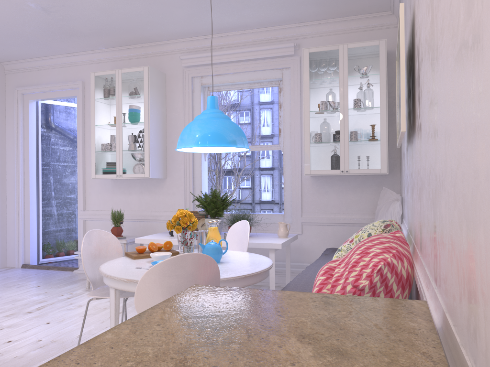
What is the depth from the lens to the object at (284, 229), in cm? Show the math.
Edge pixels: (283, 222), (283, 238)
Actual size parallel to the image plane: about 16.0 cm
Size in pixels = 238 - 222 = 16 px
Focal length: about 420 px
Distance from the camera = focal length * actual size / size in pixels = 420 * 16.0 / 16 = 420.0 cm
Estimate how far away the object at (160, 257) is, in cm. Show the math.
Edge pixels: (150, 255), (171, 254)
Actual size parallel to the image plane: about 14.9 cm
Size in pixels = sqrt((171 - 150)^2 + (255 - 254)^2) = 21 px
Distance from the camera = focal length * actual size / size in pixels = 420 * 14.9 / 21 = 298.0 cm
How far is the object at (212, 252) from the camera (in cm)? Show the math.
Edge pixels: (198, 244), (228, 244)
Actual size parallel to the image plane: about 19.6 cm
Size in pixels = 228 - 198 = 30 px
Distance from the camera = focal length * actual size / size in pixels = 420 * 19.6 / 30 = 274.4 cm
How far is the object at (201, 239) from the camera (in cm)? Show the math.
Edge pixels: (201, 229), (199, 253)
Actual size parallel to the image plane: about 16.9 cm
Size in pixels = sqrt((201 - 199)^2 + (253 - 229)^2) = 24 px
Distance from the camera = focal length * actual size / size in pixels = 420 * 16.9 / 24 = 295.7 cm
